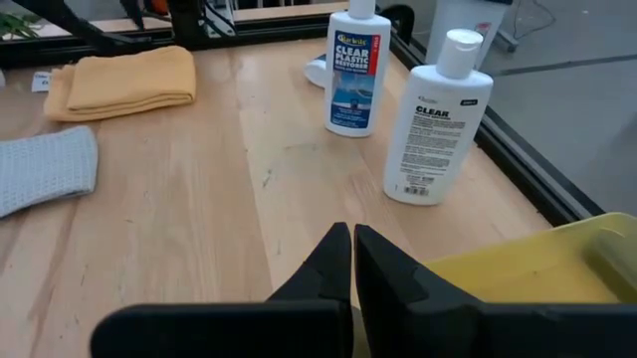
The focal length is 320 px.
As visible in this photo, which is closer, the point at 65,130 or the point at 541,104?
the point at 65,130

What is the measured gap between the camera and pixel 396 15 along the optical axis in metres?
0.653

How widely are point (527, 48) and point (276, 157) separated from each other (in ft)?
9.793

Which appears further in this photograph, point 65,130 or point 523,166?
point 65,130

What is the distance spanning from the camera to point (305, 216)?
34.7cm

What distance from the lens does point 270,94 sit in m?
0.504

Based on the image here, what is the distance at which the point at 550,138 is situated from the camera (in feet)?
5.929

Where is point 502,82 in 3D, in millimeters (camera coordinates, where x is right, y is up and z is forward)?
(1270, 704, 2223)

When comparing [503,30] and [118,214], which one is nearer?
[118,214]

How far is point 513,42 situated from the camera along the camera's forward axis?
2.602m

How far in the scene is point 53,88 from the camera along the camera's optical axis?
18.07 inches

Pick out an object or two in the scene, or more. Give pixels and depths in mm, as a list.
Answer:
- yellow tray [538, 268]: 297 mm

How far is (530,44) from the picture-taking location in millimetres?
2629

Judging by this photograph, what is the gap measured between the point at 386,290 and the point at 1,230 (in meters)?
0.426

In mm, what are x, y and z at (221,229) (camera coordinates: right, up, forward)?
(-101, -48, 332)

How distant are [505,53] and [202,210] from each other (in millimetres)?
2900

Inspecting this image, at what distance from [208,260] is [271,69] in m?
0.371

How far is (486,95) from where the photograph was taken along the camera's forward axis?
10.27 inches
